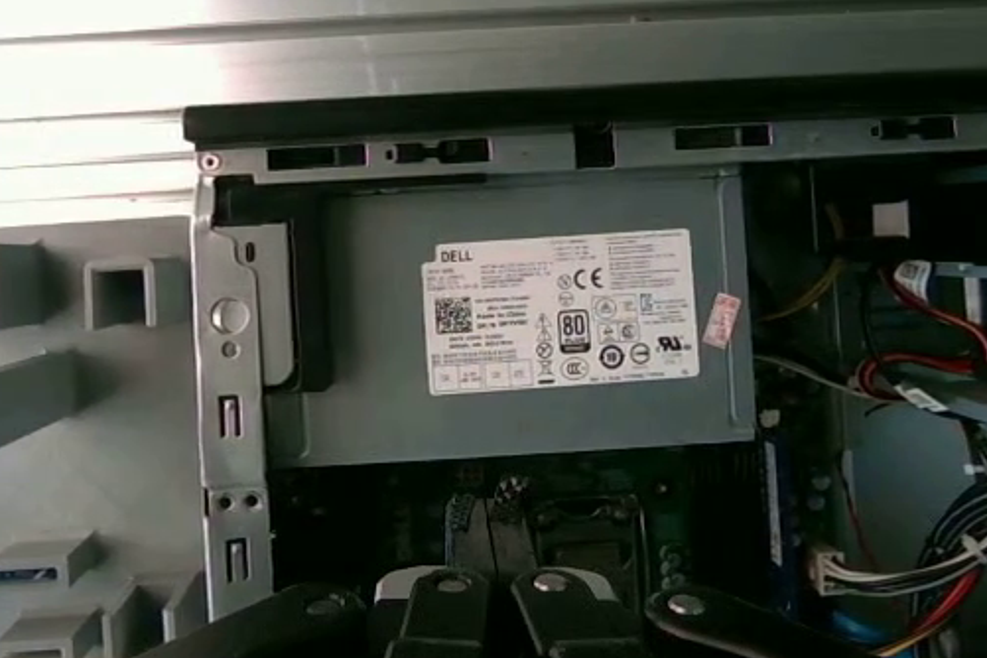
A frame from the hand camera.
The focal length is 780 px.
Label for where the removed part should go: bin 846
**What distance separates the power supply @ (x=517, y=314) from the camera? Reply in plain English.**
The power supply @ (x=517, y=314) appears at a camera distance of 222 mm.

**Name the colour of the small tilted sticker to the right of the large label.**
The small tilted sticker is pinkish red.

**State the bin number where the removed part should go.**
The removed part should go in bin 846.

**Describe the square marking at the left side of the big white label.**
It is a black-and-white QR-style code made of tiny squares.

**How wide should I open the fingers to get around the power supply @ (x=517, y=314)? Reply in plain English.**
The power supply @ (x=517, y=314) measures 79 mm across.

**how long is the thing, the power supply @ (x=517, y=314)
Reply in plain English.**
Taking its longest dimension, the power supply @ (x=517, y=314) measures about 116 mm.

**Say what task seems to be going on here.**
A gripper seems to be working inside an open desktop computer, perhaps to service or take apart its components.

